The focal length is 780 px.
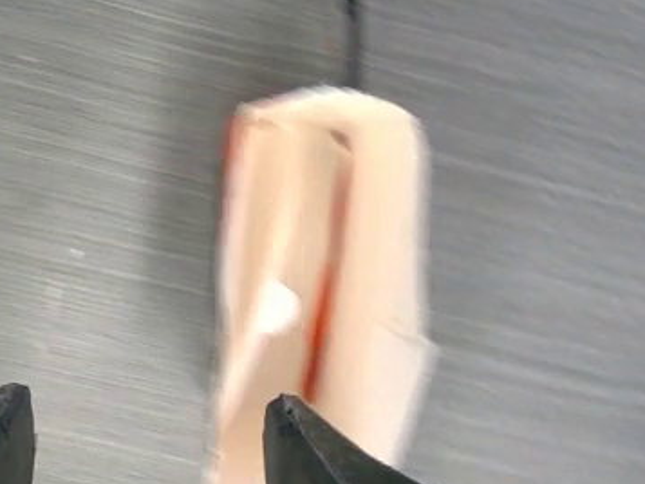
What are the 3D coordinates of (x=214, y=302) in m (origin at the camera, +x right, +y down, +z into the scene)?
(-0.052, 0.029, 0.374)

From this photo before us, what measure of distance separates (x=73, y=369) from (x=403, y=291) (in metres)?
0.189

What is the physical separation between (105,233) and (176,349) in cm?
6.6

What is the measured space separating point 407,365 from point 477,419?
0.167m

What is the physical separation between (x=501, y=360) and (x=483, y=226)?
67mm

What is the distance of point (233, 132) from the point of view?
0.367 metres

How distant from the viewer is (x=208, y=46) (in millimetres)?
361

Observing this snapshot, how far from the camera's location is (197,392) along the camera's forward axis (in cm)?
37.8

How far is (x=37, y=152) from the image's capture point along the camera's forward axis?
0.350 meters

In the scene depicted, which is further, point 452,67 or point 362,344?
point 452,67

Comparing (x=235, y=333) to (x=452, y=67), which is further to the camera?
(x=452, y=67)

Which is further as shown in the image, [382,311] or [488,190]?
[488,190]

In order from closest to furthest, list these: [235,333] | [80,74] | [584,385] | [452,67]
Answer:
[235,333], [80,74], [452,67], [584,385]

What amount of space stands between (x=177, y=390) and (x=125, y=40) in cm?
16.7

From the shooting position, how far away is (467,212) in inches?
15.49

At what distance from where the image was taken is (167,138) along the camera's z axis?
0.361 meters

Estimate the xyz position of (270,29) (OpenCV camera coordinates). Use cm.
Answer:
(-2.5, -9.6, 36.5)

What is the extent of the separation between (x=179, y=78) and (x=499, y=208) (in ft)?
0.534

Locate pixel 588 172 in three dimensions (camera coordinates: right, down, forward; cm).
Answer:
(12.1, -3.1, 40.3)

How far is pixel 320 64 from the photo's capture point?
1.219ft

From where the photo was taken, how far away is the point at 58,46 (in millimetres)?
347

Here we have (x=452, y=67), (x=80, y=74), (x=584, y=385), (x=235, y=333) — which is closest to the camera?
(x=235, y=333)

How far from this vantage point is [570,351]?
0.412 m
